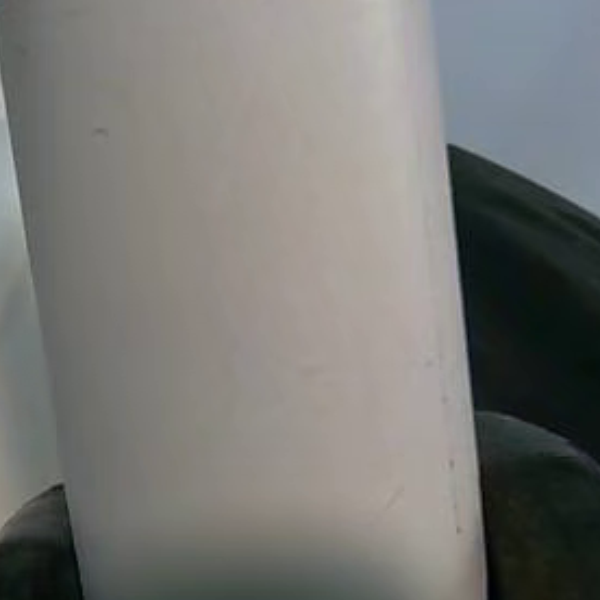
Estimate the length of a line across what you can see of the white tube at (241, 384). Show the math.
True span ≈ 3.2 cm
Endpoints: (55, 403), (464, 363)
Span in the image = √((464 − 55)² + (403 − 363)²) = 411 px
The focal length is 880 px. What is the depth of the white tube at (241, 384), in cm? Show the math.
Distance = focal length × true span / span in the image = 880 × 3.2 / 411 = 6.9 cm
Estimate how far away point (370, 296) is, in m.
0.06
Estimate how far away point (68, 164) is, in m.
0.07
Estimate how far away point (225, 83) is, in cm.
6.3
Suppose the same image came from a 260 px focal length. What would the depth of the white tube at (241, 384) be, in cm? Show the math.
Distance = focal length × true span / span in the image = 260 × 3.2 / 411 = 2.0 cm
